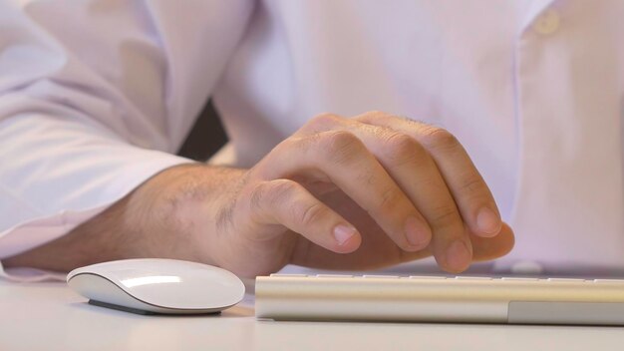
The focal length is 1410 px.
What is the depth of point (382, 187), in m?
0.899
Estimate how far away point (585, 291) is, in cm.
77.9
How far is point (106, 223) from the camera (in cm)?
110.2
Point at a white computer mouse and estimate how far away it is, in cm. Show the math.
Pixel: (156, 286)
Edge pixels: (67, 280), (244, 290)
Size in the image = √((244 - 67)² + (290 - 280)²) = 177 px
Real size ≈ 10.3 cm
Depth = focal length · real size / size in the image = 1410 · 10.3 / 177 = 82.1 cm
